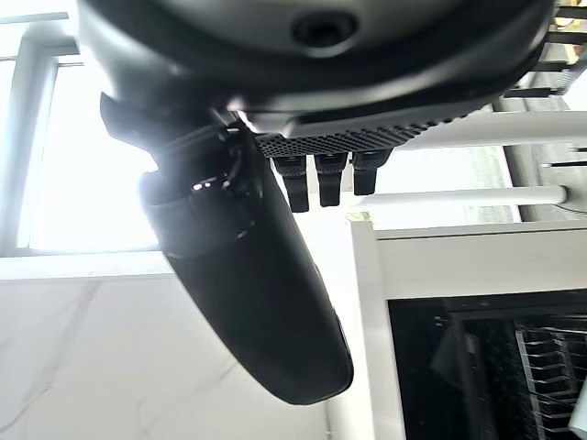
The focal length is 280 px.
1. For this image, determine the depth of the spot at pixel column 322, row 319. Use centimetres. Leave out the unit.
8.5
2. Tell me the distance from the viewpoint to the spot at pixel column 263, row 273. Use centimetres. Leave out the unit.
7.1
3. please estimate depth for the spot at pixel column 217, row 209
Use centimetres. Leave out the unit.
6.2
